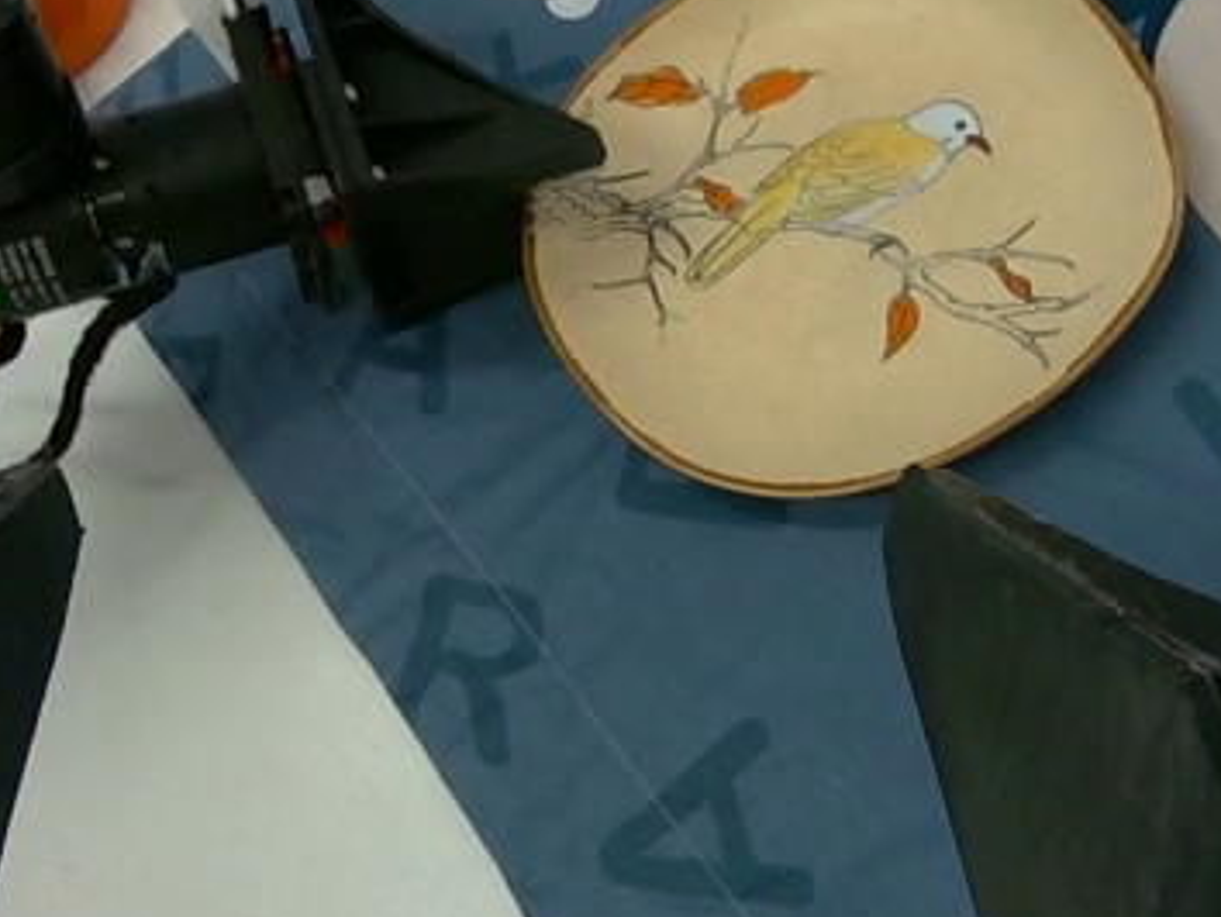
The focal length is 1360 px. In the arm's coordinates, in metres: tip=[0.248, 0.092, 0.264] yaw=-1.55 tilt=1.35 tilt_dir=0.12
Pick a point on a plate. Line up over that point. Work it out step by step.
Plate: at (877, 215)
Spot straight below the gripper: (890, 785)
Offset right in the image ≈ 0.020 m
Offset up in the image ≈ 0.169 m
Image right, in the arm's axes = (cos(yaw), sin(yaw)) = (cos(-1.55), sin(-1.55)) = (0.021, -1.000)
Image up, in the arm's axes = (-sin(yaw), cos(yaw)) = (1.000, 0.021)
Move = offset right × image right + offset up × image up = 0.020 × (0.021, -1.000) + 0.169 × (1.000, 0.021) = (0.169, -0.016) m
Goal = tip + move = (0.248, 0.092) + (0.169, -0.016) = (0.417, 0.076) m
Distance to move = √(0.169² + (-0.016)²) = 0.170 m
Already lined up (within 0.02 m)? 0.170 ≥ 0.02, so no
